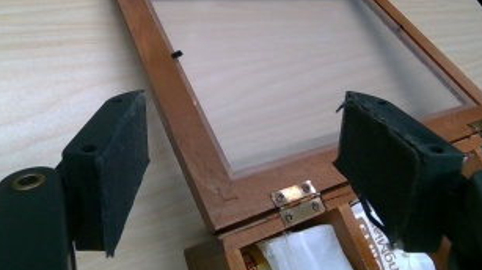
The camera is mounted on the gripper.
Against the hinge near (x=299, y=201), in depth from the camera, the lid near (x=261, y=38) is farther.
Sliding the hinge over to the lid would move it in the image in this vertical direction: up.
